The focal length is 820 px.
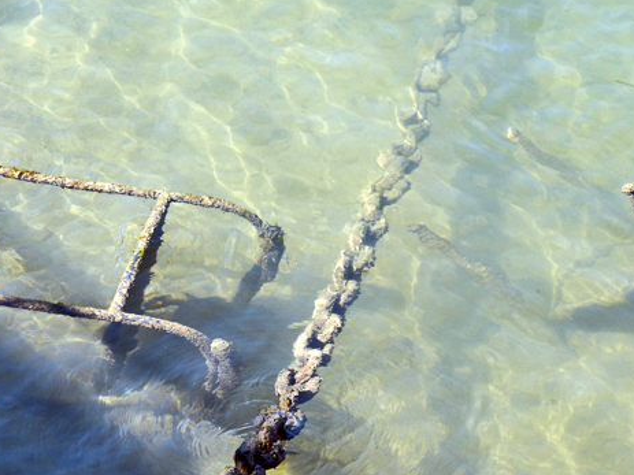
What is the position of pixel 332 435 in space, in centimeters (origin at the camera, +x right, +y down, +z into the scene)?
(8, 91, 373)

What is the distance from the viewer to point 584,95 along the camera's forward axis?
19.3 feet

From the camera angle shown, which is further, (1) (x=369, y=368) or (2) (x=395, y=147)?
(2) (x=395, y=147)

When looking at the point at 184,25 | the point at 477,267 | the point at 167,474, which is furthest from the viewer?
the point at 184,25

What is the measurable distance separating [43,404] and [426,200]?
2506 mm

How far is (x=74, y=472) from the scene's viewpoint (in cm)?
352

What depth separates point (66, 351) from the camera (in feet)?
13.4

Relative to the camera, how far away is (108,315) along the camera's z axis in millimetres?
3473

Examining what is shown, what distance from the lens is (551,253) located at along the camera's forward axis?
15.9ft

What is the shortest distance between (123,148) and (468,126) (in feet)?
7.47

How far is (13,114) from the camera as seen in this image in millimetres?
5581

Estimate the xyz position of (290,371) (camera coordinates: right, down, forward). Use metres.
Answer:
(-0.10, 0.56, 3.40)

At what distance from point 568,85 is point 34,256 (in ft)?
12.5

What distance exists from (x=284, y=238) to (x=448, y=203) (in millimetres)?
1078

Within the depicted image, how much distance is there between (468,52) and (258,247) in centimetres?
249

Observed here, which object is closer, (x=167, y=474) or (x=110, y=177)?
(x=167, y=474)

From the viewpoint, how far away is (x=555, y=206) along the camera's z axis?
5.14m

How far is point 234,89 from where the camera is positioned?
580cm

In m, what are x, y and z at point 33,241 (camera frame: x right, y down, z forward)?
(-1.54, 0.03, 4.77)

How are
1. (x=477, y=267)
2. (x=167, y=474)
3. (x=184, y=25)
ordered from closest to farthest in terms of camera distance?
(x=167, y=474) < (x=477, y=267) < (x=184, y=25)

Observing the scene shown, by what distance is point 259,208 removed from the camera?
5.01 m

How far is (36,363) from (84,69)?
8.52ft

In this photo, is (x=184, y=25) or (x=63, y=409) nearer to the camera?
(x=63, y=409)
